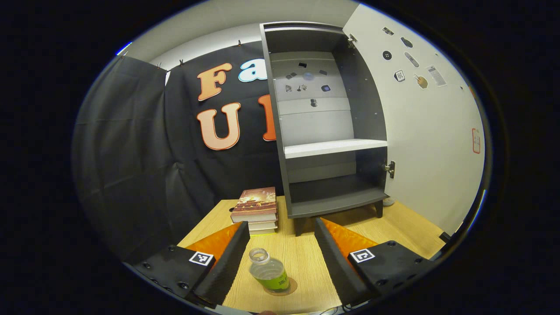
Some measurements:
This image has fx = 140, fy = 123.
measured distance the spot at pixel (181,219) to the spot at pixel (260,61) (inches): 53
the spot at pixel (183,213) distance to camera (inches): 28
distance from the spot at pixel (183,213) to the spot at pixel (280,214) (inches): 27
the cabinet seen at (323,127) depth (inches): 25
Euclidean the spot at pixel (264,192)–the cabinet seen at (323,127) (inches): 18
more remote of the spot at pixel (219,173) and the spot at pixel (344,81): spot at pixel (219,173)
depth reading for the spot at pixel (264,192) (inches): 25
